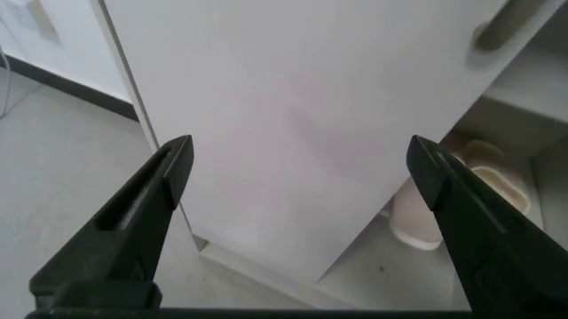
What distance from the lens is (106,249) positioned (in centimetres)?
6.7

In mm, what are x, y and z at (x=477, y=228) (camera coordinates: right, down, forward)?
(55, 20, 82)

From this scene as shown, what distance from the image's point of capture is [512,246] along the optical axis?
0.230 ft

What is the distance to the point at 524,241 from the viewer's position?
0.071 m

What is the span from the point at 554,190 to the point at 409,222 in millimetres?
214

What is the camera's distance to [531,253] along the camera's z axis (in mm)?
68

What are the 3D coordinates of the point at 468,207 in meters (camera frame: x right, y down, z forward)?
(0.056, 0.015, 0.086)

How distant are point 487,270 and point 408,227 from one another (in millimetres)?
281

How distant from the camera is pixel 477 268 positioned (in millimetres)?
81

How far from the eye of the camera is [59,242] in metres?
0.592

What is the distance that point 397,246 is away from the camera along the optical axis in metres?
0.526

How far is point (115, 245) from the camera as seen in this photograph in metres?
0.068

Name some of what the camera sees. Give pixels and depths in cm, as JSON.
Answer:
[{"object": "beige slippers", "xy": [416, 217], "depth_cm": 33.5}]

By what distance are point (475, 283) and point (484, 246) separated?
12 millimetres
